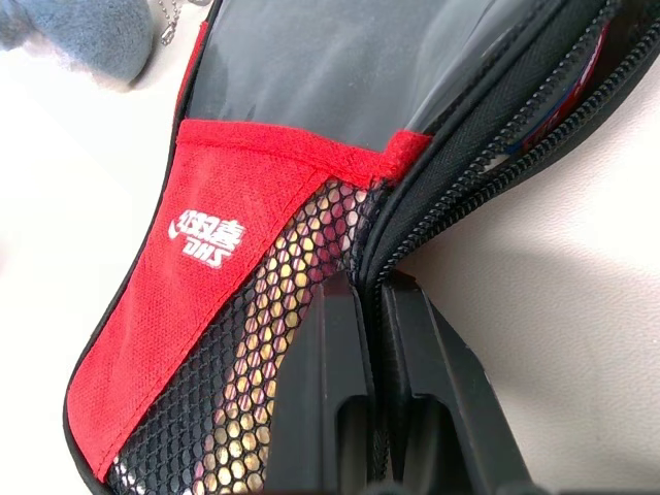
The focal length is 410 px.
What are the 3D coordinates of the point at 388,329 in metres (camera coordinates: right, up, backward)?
(0.011, -0.015, -0.072)

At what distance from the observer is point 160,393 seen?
12.4cm

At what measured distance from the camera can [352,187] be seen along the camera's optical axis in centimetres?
9.8

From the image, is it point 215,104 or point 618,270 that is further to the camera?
point 215,104

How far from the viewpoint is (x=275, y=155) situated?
12.3 cm

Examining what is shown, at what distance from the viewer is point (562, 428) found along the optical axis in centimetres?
8.5

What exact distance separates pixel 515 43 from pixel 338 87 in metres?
0.065

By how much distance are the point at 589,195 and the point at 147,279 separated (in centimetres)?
14.1

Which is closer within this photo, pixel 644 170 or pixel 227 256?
pixel 644 170

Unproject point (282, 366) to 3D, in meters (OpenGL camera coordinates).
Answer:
(-0.007, -0.019, -0.066)

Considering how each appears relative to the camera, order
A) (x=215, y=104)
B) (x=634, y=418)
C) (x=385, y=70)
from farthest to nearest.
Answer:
(x=215, y=104), (x=385, y=70), (x=634, y=418)

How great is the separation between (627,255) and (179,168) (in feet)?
0.474

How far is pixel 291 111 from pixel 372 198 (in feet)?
0.217

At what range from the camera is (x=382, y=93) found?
0.384 ft

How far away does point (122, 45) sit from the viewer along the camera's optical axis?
0.913 ft

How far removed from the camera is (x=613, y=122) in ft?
0.290

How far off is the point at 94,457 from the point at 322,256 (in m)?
0.105

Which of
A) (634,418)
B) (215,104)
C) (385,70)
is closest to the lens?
(634,418)

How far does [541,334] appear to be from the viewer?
0.299ft

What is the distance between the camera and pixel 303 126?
131 mm

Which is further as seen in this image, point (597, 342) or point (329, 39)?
point (329, 39)

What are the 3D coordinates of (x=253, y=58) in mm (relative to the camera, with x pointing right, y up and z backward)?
(-28, 75, -160)
